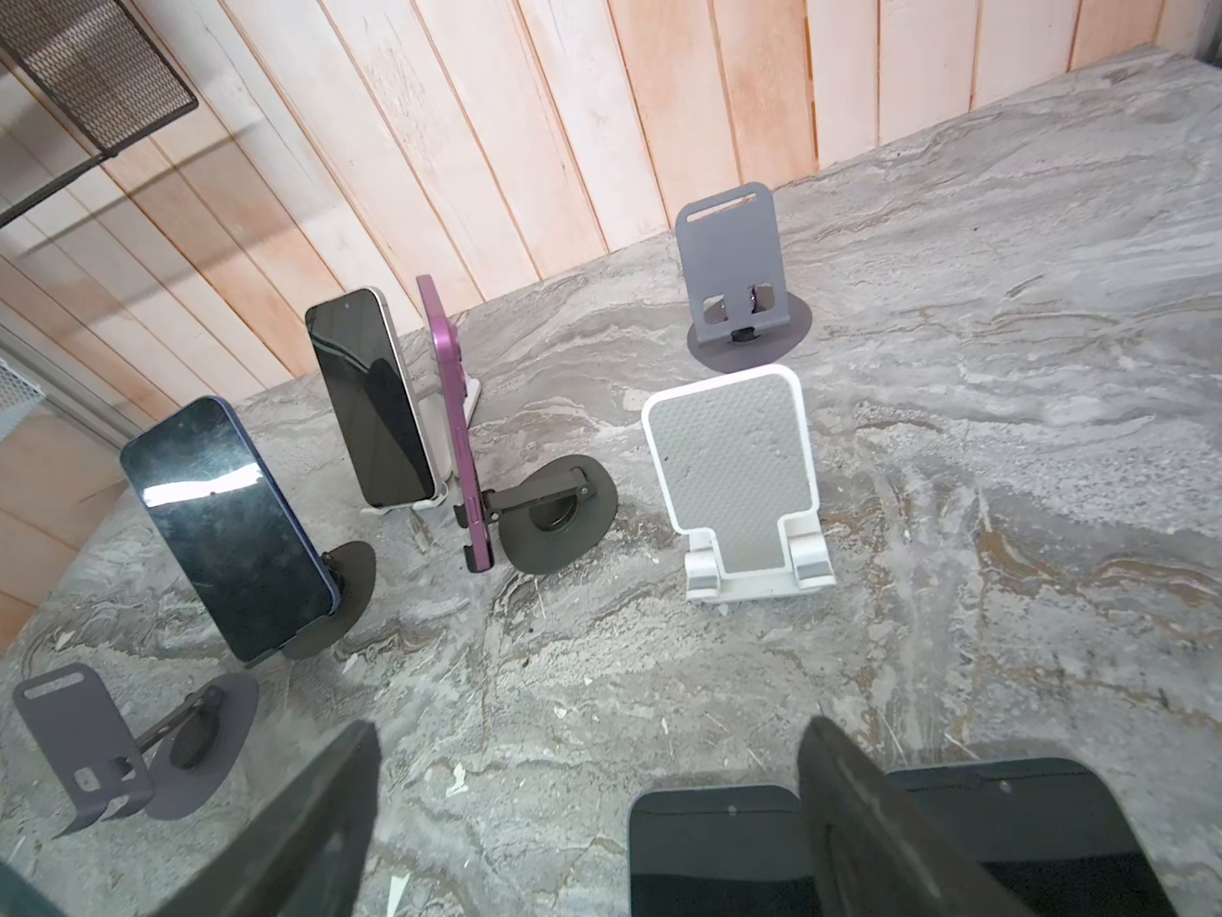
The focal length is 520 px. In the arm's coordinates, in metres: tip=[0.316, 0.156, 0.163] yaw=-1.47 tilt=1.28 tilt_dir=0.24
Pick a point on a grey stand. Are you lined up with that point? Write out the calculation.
Grey stand: at (66, 706)
Where the gripper would land if it went straight down: (742, 869)
Error right in the image ≈ -0.324 m
Error up in the image ≈ 0.074 m
Image right, in the arm's axes = (cos(yaw), sin(yaw)) = (cos(-1.47), sin(-1.47)) = (0.101, -0.995)
Image up, in the arm's axes = (-sin(yaw), cos(yaw)) = (0.995, 0.101)
Move = error right · image right + error up · image up = -0.324 · (0.101, -0.995) + 0.074 · (0.995, 0.101) = (0.041, 0.330) m
New position = tip + move = (0.316, 0.156) + (0.041, 0.330) = (0.357, 0.486) m
Distance to move = √(0.041² + 0.330²) = 0.333 m
Lined up (within 0.02 m)? 0.333 ≥ 0.02, so no
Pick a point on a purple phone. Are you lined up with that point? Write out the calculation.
Purple phone: at (446, 338)
Where the gripper would land if it went straight down: (742, 869)
Error right in the image ≈ -0.059 m
Error up in the image ≈ 0.153 m
Image right, in the arm's axes = (cos(yaw), sin(yaw)) = (cos(-1.47), sin(-1.47)) = (0.101, -0.995)
Image up, in the arm's axes = (-sin(yaw), cos(yaw)) = (0.995, 0.101)
Move = error right · image right + error up · image up = -0.059 · (0.101, -0.995) + 0.153 · (0.995, 0.101) = (0.146, 0.074) m
New position = tip + move = (0.316, 0.156) + (0.146, 0.074) = (0.462, 0.230) m
Distance to move = √(0.146² + 0.074²) = 0.164 m
Lined up (within 0.02 m)? 0.164 ≥ 0.02, so no
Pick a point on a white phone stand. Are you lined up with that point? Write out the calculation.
White phone stand: at (723, 428)
Where the gripper would land if it went straight down: (742, 869)
Error right in the image ≈ 0.035 m, after correcting for the viewing angle (in raw pixels, the point is left of the landing spot)
Error up in the image ≈ 0.130 m
Image right, in the arm's axes = (cos(yaw), sin(yaw)) = (cos(-1.47), sin(-1.47)) = (0.101, -0.995)
Image up, in the arm's axes = (-sin(yaw), cos(yaw)) = (0.995, 0.101)
Move = error right · image right + error up · image up = 0.035 · (0.101, -0.995) + 0.130 · (0.995, 0.101) = (0.133, -0.022) m
New position = tip + move = (0.316, 0.156) + (0.133, -0.022) = (0.449, 0.134) m
Distance to move = √(0.133² + (-0.022)²) = 0.135 m
Lined up (within 0.02 m)? 0.135 ≥ 0.02, so no
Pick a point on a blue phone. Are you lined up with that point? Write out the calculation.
Blue phone: at (210, 495)
Where the gripper would land if it went straight down: (742, 869)
Error right in the image ≈ -0.262 m
Error up in the image ≈ 0.174 m
Image right, in the arm's axes = (cos(yaw), sin(yaw)) = (cos(-1.47), sin(-1.47)) = (0.101, -0.995)
Image up, in the arm's axes = (-sin(yaw), cos(yaw)) = (0.995, 0.101)
Move = error right · image right + error up · image up = -0.262 · (0.101, -0.995) + 0.174 · (0.995, 0.101) = (0.147, 0.278) m
New position = tip + move = (0.316, 0.156) + (0.147, 0.278) = (0.463, 0.434) m
Distance to move = √(0.147² + 0.278²) = 0.314 m
Lined up (within 0.02 m)? 0.314 ≥ 0.02, so no
